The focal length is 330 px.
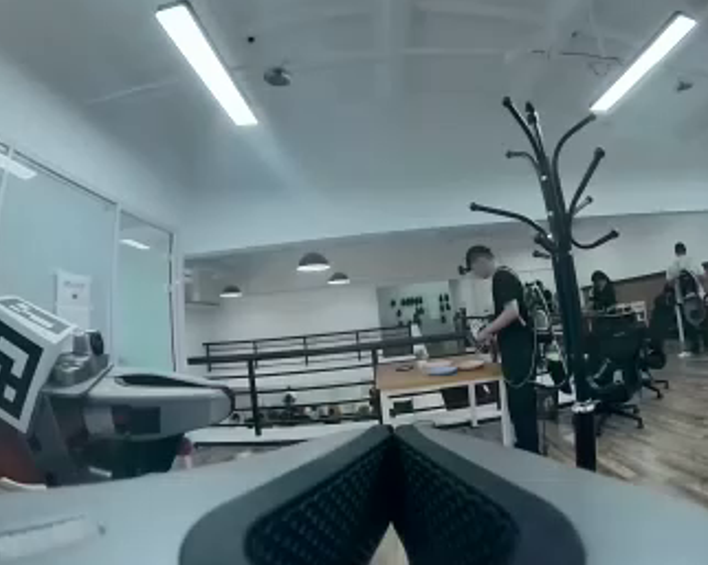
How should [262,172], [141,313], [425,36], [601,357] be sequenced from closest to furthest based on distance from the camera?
[601,357] < [425,36] < [141,313] < [262,172]

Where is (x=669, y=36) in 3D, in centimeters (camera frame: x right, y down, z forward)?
(196.7, -157.9, 122.2)

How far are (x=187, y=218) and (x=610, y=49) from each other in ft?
15.565

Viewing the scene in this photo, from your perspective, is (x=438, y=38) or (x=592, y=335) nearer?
(x=592, y=335)

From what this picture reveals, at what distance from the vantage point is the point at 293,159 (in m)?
3.433

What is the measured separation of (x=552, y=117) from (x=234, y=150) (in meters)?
3.712

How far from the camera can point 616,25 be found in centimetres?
190.4

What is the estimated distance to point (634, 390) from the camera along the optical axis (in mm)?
2073

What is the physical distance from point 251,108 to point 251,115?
61mm

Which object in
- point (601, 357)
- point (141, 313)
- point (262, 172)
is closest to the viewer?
point (601, 357)

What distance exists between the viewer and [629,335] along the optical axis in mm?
1986

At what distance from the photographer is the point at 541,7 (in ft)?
6.514

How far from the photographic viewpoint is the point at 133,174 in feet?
9.030

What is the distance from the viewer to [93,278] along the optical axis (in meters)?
2.269

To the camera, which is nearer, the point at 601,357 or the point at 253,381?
the point at 601,357

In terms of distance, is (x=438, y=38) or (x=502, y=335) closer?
(x=502, y=335)

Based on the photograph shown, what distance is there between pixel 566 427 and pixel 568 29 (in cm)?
365.4

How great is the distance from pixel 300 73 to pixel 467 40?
1612 mm

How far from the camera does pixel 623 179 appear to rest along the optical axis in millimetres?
3192

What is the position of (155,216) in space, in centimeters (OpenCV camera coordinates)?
(-198.9, -62.9, 307.7)

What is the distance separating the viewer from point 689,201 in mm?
3060

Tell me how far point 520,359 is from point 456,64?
9.158ft

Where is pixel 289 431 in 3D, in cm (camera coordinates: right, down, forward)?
(-71.1, 158.9, 340.9)
